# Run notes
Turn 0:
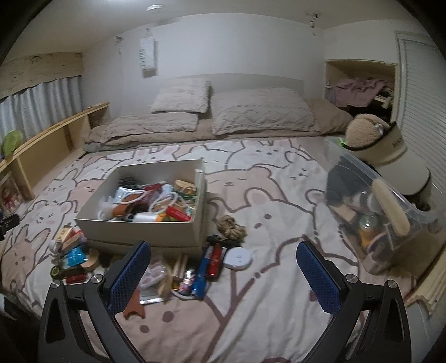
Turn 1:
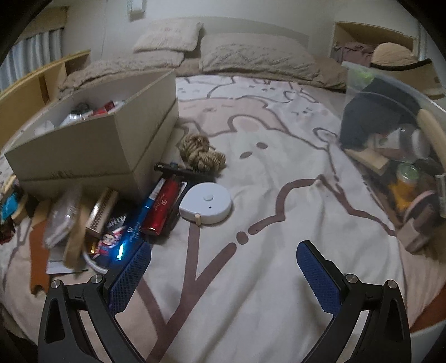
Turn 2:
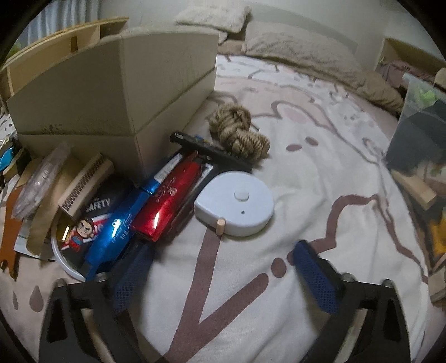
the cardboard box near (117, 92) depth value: 8 cm
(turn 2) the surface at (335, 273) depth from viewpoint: 7 cm
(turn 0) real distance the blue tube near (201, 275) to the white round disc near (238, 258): 9 cm
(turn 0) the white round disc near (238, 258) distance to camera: 34 cm
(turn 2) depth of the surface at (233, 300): 9 cm
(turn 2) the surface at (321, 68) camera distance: 57 cm
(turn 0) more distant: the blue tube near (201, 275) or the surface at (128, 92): the surface at (128, 92)
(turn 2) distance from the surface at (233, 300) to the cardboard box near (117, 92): 14 cm
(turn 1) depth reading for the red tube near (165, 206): 18 cm
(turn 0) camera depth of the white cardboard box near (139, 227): 30 cm
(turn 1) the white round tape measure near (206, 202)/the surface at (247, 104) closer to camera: the white round tape measure near (206, 202)
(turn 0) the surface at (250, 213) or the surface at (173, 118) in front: the surface at (250, 213)
